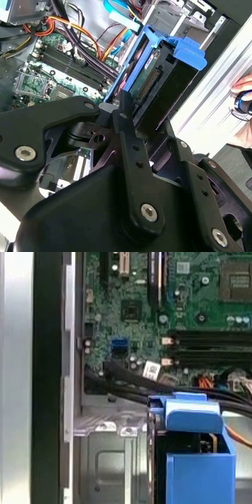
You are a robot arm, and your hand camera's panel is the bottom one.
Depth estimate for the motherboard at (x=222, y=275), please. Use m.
0.436 m
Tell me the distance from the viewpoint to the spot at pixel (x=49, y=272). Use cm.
29.5 cm
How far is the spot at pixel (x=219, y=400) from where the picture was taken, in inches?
14.8 in
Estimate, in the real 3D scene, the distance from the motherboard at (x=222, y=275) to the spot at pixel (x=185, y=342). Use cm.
7.7 cm
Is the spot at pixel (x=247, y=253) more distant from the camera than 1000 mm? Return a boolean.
false
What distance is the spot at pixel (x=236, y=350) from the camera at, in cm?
43.3 cm
